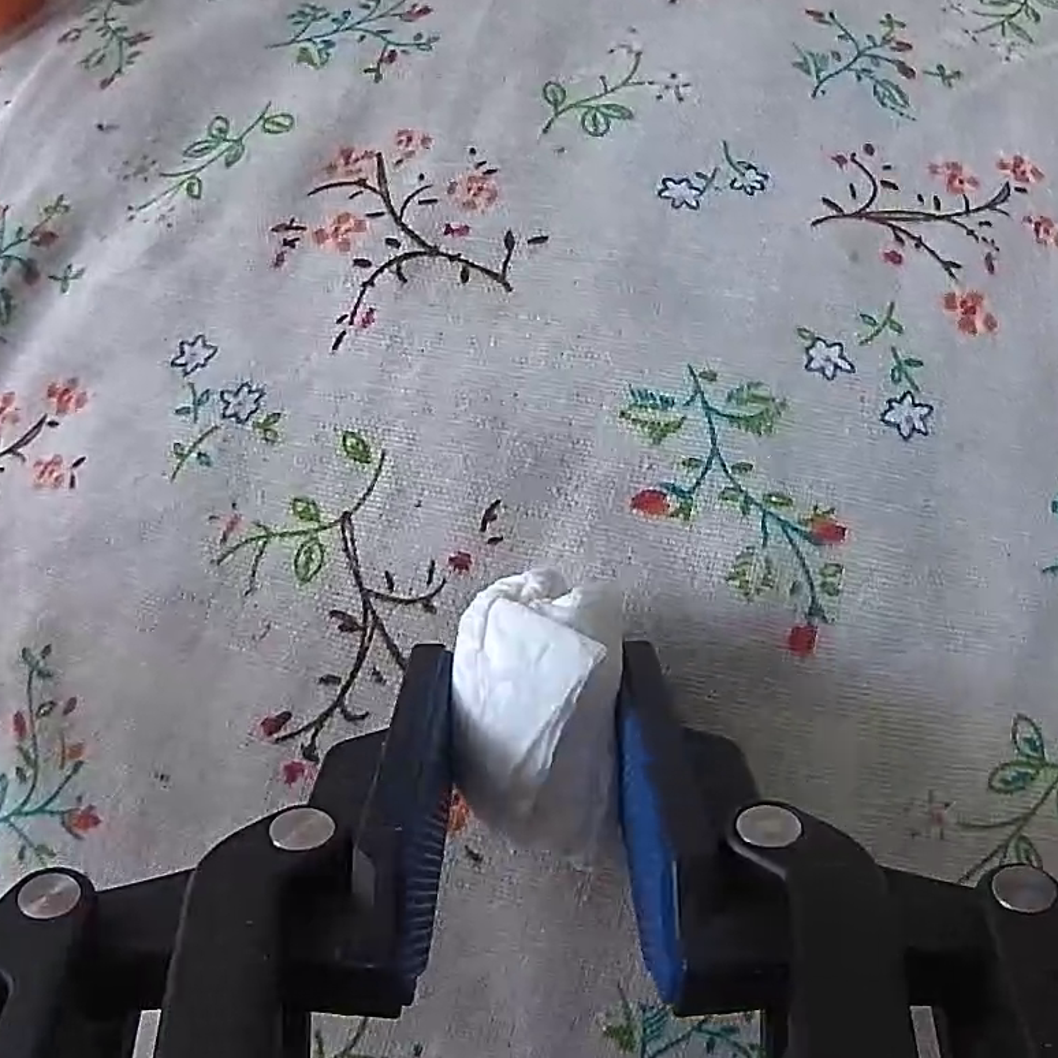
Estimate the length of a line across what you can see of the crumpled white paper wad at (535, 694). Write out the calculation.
Actual size ≈ 3.9 cm
Edge pixels: (527, 846), (542, 570)
Size in the image = √((542 - 527)² + (846 - 570)²) = 276 px
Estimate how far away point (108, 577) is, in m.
0.14
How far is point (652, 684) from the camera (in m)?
0.11
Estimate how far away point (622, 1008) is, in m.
0.11
